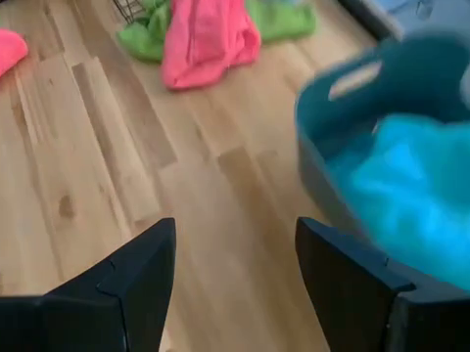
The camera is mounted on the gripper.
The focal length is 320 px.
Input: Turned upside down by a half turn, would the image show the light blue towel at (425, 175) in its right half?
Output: no
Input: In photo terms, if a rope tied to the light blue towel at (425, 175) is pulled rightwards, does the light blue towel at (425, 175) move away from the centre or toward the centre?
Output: away from the centre
